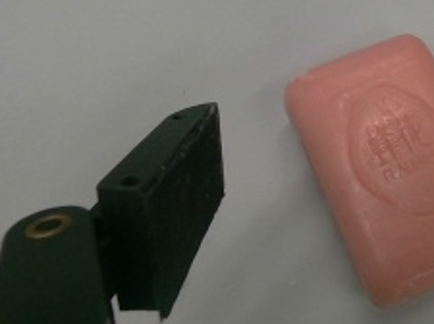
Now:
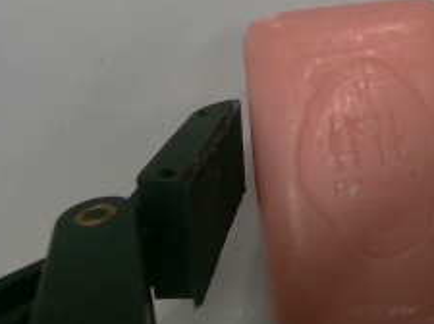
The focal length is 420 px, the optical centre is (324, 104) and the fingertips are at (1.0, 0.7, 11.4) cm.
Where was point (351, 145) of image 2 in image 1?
[386, 145]
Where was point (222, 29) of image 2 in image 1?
[264, 89]
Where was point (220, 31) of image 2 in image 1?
[263, 91]
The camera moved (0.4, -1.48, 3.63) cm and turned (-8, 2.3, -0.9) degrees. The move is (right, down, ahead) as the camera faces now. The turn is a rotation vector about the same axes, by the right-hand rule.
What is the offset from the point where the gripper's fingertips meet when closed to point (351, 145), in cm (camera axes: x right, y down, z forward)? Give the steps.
Match in image 1: (386, 145)
Lens distortion: small
With the camera's turn undone = (386, 145) rotated by (8, -2.3, 0.9) degrees = (368, 87)
Parallax in y = 87 - 145 = -58 px
Pixels from centre = 87 - 104 = -17 px
Depth = (focal length * move down - pixels from centre * move ahead) / parallax = (420 * (-1.48) - (-17) * 3.63) / (-58) = (-621.6 - (-61.71)) / (-58) = -559.89 / (-58) = 9.7 cm
Right of the camera = (x - centre x) * depth / focal length = (351 - 324) * 9.7 / 420 = 0.6 cm
Down from the camera = (y - centre y) * depth / focal length = (145 - 104) * 9.7 / 420 = 0.9 cm
Offset = (right, down, depth) - fingertips = (0.6, 0.9, 9.7) - (1.0, 0.7, 11.4) = (-0.4, 0.2, -1.7) cm
Would closing now pinch that exact spot? yes
